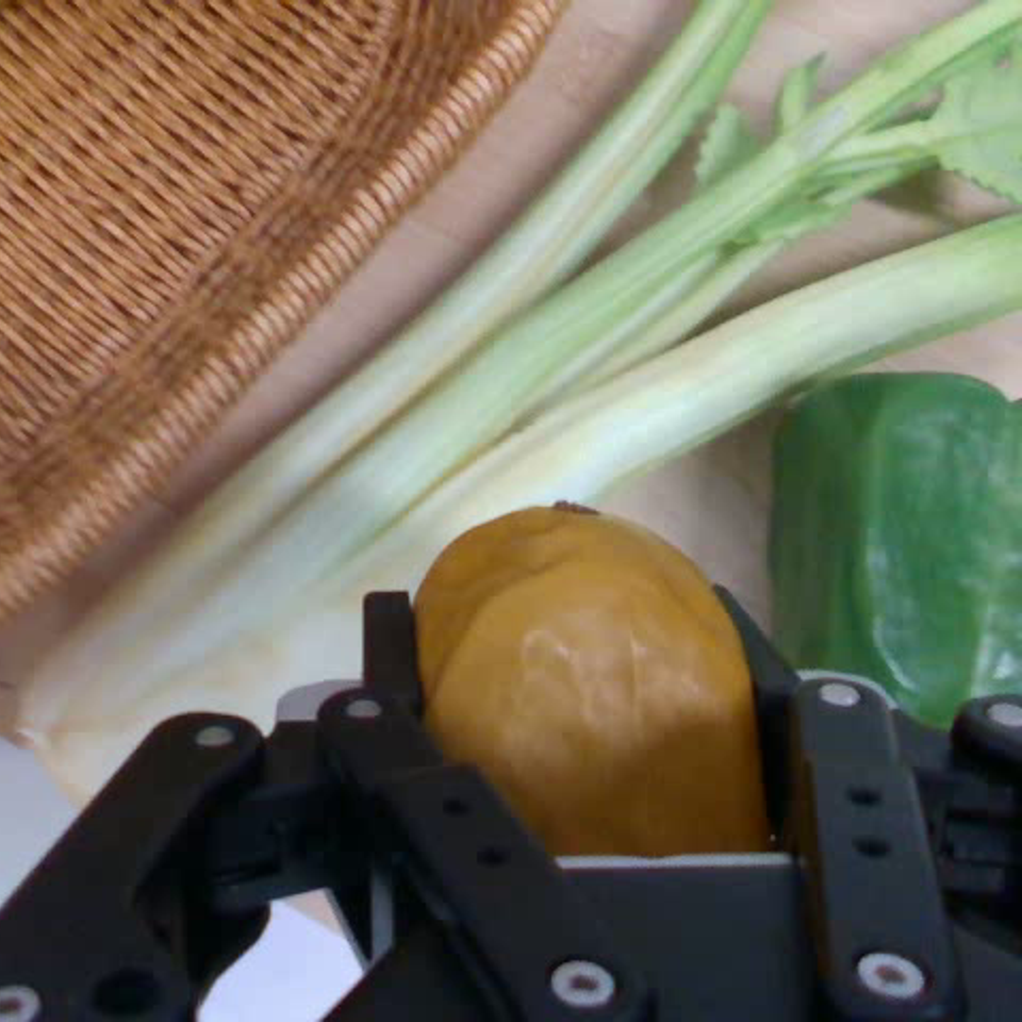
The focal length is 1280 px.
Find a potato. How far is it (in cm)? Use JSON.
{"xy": [597, 690], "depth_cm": 15.3}
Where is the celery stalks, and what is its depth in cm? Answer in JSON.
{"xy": [595, 354], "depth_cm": 30.5}
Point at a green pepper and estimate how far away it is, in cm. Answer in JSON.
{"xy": [905, 533], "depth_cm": 26.0}
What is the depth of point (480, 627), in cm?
16.0
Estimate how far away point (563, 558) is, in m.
0.166
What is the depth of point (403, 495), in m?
0.291
